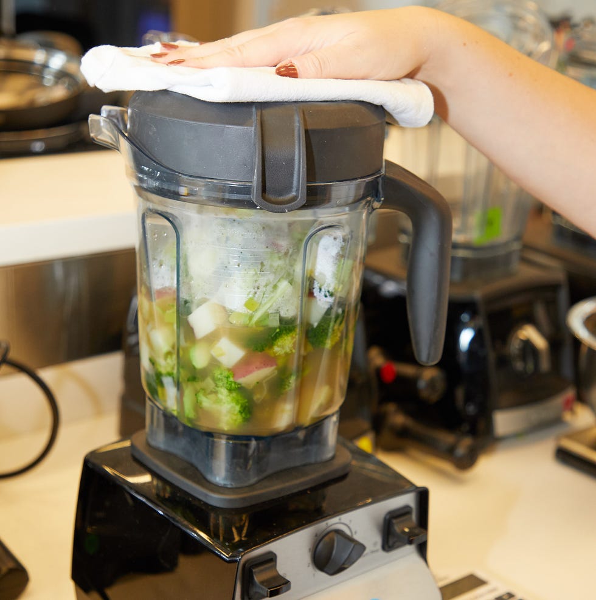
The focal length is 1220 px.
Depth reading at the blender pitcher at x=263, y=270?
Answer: Approximately 78.7 centimetres
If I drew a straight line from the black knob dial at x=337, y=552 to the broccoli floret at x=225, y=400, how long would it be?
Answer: Approximately 12.9 centimetres
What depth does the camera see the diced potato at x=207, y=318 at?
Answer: Approximately 80.3 centimetres
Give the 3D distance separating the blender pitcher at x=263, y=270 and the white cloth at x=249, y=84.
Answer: Approximately 12.3 centimetres
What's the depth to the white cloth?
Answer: Approximately 73.7 centimetres
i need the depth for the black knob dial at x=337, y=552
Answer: Approximately 82.9 centimetres
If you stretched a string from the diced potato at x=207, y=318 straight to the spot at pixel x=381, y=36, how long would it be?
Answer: Approximately 22.6 centimetres
